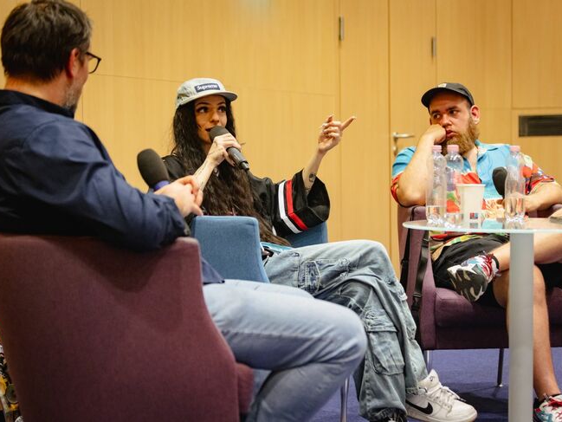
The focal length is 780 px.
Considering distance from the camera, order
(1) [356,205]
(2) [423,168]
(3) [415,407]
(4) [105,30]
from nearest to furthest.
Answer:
(3) [415,407] < (2) [423,168] < (4) [105,30] < (1) [356,205]

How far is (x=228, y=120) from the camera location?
318 centimetres

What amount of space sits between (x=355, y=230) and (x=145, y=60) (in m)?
2.09

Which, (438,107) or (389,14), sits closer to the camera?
(438,107)

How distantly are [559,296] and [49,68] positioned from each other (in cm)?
198

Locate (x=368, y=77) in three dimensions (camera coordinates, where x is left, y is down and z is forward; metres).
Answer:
(-0.61, -0.94, 5.44)

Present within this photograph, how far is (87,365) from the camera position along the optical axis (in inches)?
64.3

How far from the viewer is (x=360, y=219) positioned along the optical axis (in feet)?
18.0

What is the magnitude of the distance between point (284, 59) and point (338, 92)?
574mm

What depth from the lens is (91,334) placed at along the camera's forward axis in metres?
1.62

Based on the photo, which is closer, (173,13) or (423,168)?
(423,168)

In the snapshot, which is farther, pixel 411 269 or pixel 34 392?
pixel 411 269

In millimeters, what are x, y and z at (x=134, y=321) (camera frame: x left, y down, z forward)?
(308, 232, 1638)

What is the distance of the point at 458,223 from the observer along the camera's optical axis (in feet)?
7.79

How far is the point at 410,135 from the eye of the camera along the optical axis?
18.6 ft

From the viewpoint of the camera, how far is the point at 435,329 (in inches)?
111

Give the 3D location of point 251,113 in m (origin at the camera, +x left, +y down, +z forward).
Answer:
(0.18, -0.58, 4.66)

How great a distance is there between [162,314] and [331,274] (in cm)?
106

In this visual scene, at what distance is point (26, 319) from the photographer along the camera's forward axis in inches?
64.4

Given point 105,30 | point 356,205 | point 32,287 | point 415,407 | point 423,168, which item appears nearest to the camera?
point 32,287

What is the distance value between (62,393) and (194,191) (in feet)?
1.80

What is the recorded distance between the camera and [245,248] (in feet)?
8.21

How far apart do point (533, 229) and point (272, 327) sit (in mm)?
839
